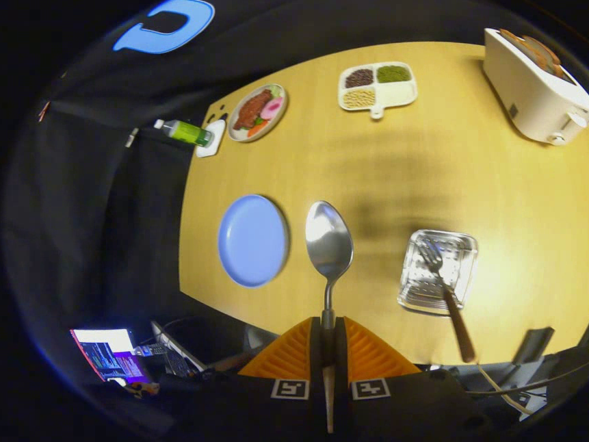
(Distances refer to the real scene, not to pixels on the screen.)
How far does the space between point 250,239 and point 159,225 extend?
0.803 m

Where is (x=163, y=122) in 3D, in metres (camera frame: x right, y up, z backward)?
(-0.406, 0.338, -0.525)

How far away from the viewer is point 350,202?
356 millimetres

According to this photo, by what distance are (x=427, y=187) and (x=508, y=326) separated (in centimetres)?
27.6

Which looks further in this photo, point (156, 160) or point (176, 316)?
point (176, 316)

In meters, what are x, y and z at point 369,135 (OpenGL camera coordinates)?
(0.125, 0.175, -0.350)

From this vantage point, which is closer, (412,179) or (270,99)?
(412,179)

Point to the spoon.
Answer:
[330,243]

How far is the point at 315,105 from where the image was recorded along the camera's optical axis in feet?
1.438

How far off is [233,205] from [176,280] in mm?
864

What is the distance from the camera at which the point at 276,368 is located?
7.5 centimetres

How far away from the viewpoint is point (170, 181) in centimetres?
100.8

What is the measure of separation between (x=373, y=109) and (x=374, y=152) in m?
0.103

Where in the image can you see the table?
(529, 250)

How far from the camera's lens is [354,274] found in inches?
13.12

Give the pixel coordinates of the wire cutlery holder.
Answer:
[438,270]

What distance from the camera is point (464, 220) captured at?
0.242 metres

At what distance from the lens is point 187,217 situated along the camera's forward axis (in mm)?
700

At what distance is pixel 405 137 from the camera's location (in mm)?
309

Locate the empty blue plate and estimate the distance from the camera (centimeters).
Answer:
[253, 240], 47.1 centimeters

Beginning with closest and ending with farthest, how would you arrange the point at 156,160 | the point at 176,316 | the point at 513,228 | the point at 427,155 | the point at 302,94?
the point at 513,228, the point at 427,155, the point at 302,94, the point at 156,160, the point at 176,316
